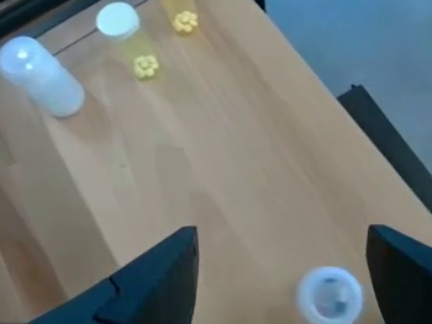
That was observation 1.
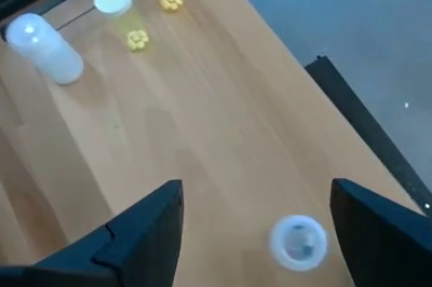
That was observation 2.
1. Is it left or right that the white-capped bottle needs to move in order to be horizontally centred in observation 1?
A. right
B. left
B
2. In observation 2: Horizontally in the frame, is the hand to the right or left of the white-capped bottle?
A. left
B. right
A
